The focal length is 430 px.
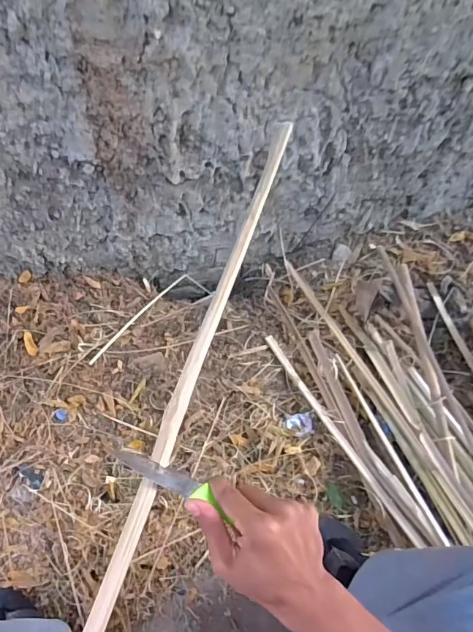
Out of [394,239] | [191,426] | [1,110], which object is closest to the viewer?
[1,110]

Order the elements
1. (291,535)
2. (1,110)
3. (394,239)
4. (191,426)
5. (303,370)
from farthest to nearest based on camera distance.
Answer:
(394,239), (303,370), (191,426), (1,110), (291,535)

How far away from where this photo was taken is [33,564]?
66.8 centimetres

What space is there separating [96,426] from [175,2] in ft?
2.209

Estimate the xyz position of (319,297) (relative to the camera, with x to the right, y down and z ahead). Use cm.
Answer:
(17.2, -1.8, 102.8)

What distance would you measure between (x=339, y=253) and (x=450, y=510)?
585 millimetres

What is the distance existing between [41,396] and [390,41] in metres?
0.830

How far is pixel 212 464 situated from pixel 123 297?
0.432 meters

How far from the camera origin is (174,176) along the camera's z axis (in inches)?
33.81

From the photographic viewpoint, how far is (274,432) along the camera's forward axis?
830 millimetres

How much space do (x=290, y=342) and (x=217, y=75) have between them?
488mm

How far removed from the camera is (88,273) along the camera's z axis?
99.0 cm

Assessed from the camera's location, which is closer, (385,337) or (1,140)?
(1,140)

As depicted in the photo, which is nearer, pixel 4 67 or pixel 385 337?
pixel 4 67

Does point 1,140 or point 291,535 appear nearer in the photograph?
point 291,535

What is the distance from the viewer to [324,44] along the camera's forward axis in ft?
2.571

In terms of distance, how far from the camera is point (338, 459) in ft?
2.765

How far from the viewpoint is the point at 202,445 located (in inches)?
32.41

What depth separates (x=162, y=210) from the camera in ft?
3.022

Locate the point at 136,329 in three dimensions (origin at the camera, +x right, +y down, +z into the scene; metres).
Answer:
(-0.228, 0.045, 0.949)

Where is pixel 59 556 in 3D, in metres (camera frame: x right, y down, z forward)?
(-0.326, 0.445, 0.680)

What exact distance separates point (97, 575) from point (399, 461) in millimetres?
597

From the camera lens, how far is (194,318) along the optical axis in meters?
0.989
